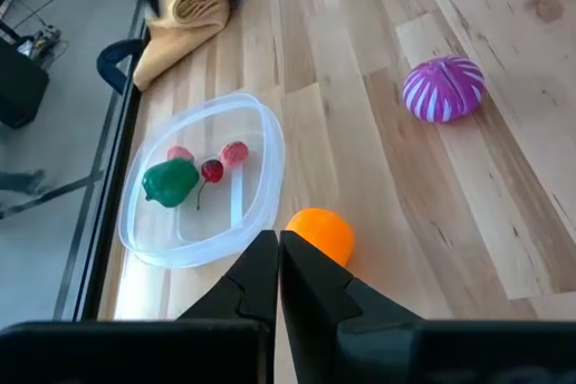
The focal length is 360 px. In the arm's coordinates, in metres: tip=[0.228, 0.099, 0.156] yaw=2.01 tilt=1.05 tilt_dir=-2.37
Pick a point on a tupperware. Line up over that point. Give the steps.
Tupperware: at (201, 182)
Where the gripper would land: (401, 348)
Error right in the picture ≈ -0.164 m
Error up in the picture ≈ 0.182 m
Picture right, in the arm's axes = (cos(yaw), sin(yaw)) = (cos(2.01), sin(2.01)) = (-0.425, 0.905)
Picture up, in the arm's axes = (-sin(yaw), cos(yaw)) = (-0.905, -0.425)
Move = error right × picture right + error up × picture up = -0.164 × (-0.425, 0.905) + 0.182 × (-0.905, -0.425) = (-0.095, -0.226) m
New position = tip + move = (0.228, 0.099) + (-0.095, -0.226) = (0.133, -0.127) m
Distance to move = √((-0.095)² + (-0.226)²) = 0.245 m
Lined up before moving (within 0.02 m)? 0.245 ≥ 0.02, so no
